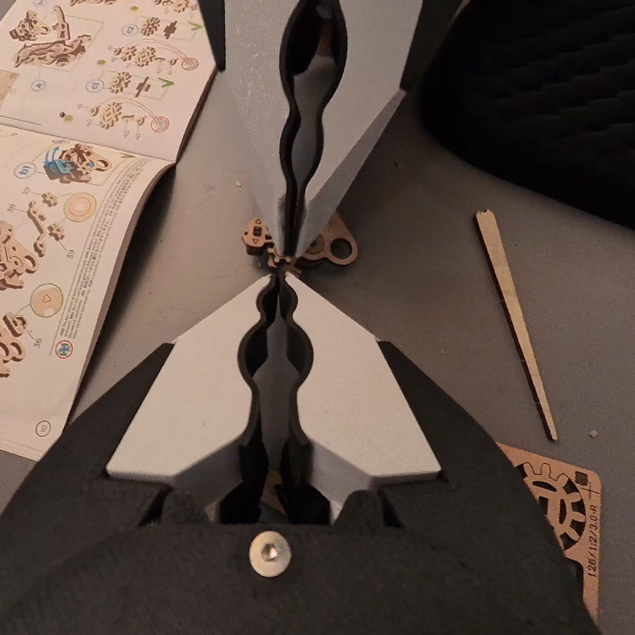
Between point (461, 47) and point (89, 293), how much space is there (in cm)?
22.1

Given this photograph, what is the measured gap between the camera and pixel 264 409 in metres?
0.148

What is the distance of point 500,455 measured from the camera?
7.2cm

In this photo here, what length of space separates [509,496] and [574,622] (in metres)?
0.017

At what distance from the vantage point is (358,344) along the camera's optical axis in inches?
3.83

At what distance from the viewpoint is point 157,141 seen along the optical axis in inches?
6.98

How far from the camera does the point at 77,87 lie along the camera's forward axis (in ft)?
0.598

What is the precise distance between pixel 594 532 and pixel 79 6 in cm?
37.7

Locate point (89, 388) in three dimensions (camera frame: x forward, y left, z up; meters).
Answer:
(0.144, 0.100, -0.031)

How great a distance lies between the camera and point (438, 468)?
0.225 feet

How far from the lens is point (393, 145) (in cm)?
19.1

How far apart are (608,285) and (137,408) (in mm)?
203

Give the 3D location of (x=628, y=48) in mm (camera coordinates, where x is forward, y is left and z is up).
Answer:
(193, -155, 137)

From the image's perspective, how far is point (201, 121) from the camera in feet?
0.612

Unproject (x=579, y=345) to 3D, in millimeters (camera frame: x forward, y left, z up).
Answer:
(168, -113, -12)

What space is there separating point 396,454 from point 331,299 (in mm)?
101

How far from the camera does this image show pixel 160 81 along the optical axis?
0.189m
